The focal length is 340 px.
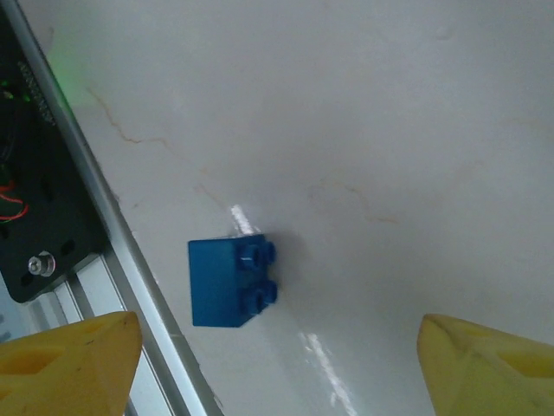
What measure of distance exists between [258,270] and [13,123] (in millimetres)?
156

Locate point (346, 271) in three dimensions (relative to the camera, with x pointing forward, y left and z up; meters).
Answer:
(0.137, -0.029, -0.026)

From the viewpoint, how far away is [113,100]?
0.178 m

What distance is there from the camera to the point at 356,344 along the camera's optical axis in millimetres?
135

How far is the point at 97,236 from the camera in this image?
17.3cm

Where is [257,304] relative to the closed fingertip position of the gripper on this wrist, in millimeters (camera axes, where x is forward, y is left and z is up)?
(32, 8, -2)

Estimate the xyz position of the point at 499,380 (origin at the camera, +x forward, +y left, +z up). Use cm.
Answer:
(6.2, -4.1, -3.2)

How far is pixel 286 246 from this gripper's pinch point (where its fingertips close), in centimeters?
5.4

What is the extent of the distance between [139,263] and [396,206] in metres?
0.125

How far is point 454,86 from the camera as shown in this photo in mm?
125

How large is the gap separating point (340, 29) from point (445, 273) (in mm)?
105

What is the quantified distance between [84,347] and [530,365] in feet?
0.309

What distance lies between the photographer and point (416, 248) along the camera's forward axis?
0.129 metres

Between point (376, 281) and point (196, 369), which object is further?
point (196, 369)

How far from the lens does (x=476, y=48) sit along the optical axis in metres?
0.123

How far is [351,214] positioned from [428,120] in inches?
1.80

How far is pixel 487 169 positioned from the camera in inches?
4.77

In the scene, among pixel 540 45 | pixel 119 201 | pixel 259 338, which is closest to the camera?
pixel 540 45

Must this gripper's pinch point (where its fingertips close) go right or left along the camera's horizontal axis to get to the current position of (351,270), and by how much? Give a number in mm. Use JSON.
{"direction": "right", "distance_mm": 29}

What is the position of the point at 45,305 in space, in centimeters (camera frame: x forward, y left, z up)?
(19.2, 13.1, -5.5)

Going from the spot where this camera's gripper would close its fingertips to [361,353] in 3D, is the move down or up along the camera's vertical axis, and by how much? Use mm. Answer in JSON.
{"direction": "down", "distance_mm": 24}

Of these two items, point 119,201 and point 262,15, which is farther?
point 119,201

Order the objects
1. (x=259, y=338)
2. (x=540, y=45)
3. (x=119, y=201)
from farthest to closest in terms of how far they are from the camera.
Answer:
(x=119, y=201)
(x=259, y=338)
(x=540, y=45)

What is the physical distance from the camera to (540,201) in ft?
0.380

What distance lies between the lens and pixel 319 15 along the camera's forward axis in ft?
0.468

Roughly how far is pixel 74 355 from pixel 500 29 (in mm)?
162
